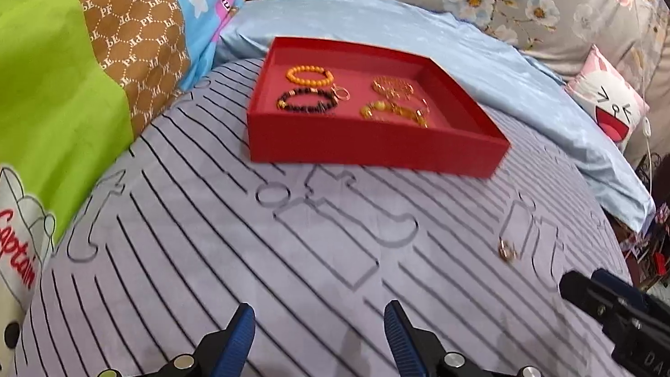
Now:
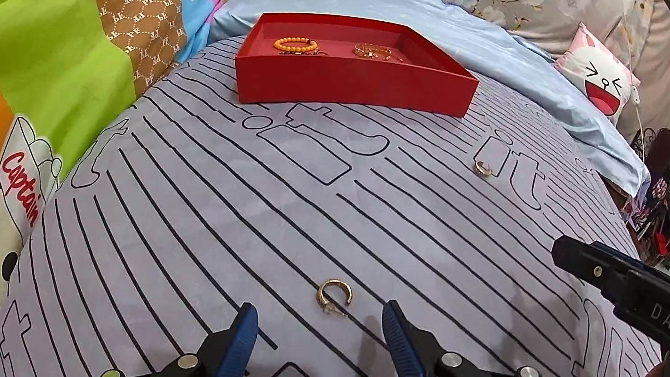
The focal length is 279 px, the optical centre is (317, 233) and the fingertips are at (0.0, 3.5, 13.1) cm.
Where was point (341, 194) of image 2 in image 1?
[369, 300]
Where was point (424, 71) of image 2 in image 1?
[455, 137]
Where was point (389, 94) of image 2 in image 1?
[417, 159]
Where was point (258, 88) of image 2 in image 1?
[273, 145]
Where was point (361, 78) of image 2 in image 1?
[387, 142]
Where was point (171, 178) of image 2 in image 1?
[178, 269]
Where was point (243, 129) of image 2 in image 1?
[257, 205]
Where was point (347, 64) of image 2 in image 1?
[373, 128]
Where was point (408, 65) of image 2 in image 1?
[436, 122]
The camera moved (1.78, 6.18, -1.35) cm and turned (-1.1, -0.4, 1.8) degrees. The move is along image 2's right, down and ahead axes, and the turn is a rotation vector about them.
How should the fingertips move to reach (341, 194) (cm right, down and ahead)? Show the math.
In image 1: (369, 300)
Lens distortion: small
Without the rotation = (369, 300) rotated by (1.1, 0.4, -1.8) degrees = (373, 293)
Disparity in y = 293 − 194 = 99 px
Pixels from centre = 293 − 233 = 60 px
Depth = (focal length × move down − pixels from centre × move ahead) ÷ disparity = (279 × 6.18 − 60 × (-1.35)) ÷ 99 = (1724.22 − (-81)) ÷ 99 = 1805.22 ÷ 99 = 18.2 cm
Right of the camera = (x − centre x) × depth ÷ focal length = (341 − 317) × 18.2 ÷ 279 = 1.6 cm
Down from the camera = (y − centre y) × depth ÷ focal length = (194 − 233) × 18.2 ÷ 279 = -2.5 cm
From the fingertips = (right, down, depth) − fingertips = (1.6, -2.5, 18.2) − (0.0, 3.5, 13.1) = (1.6, -6.0, 5.1) cm
If I closed now, would that point be between the fingertips? no
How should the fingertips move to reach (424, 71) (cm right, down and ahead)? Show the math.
In image 1: (455, 137)
Lens distortion: too large to triangulate
Estimated depth ≈ 21.5 cm
Right of the camera ≈ 10.0 cm
Down from the camera ≈ -15.1 cm
From the fingertips = (right, down, depth) − fingertips = (10.0, -15.1, 21.5) − (0.0, 3.5, 13.1) = (10.0, -18.6, 8.4) cm
If I closed now, would that point be between the fingertips? no
